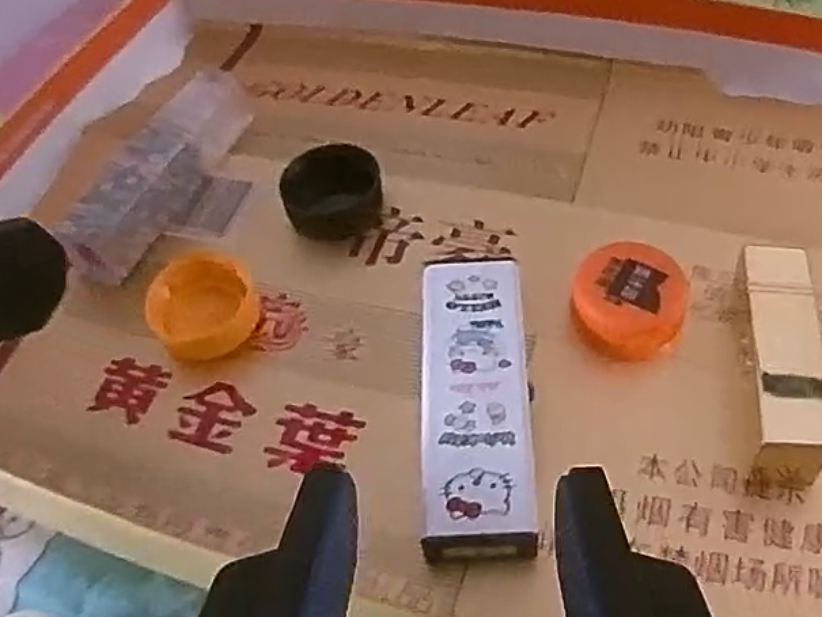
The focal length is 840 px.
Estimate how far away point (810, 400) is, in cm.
17.7
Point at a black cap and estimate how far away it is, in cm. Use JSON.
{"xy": [332, 189], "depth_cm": 24.8}
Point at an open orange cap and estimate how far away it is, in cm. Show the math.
Location: (203, 305)
Opposite edges: (151, 333), (253, 282)
Apparent size = sqrt((253 - 151)**2 + (333 - 282)**2) = 114 px
Physical size ~ 3.1 cm
Depth = focal length * physical size / apparent size = 840 * 3.1 / 114 = 22.8 cm
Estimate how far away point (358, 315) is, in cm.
22.4
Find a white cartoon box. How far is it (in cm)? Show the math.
Location: (474, 411)
Opposite edges: (422, 410), (529, 408)
Apparent size = sqrt((529 - 422)**2 + (410 - 408)**2) = 107 px
Physical size ~ 2.4 cm
Depth = focal length * physical size / apparent size = 840 * 2.4 / 107 = 18.8 cm
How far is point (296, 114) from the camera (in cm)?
29.3
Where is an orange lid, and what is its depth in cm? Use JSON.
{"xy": [628, 302], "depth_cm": 20.6}
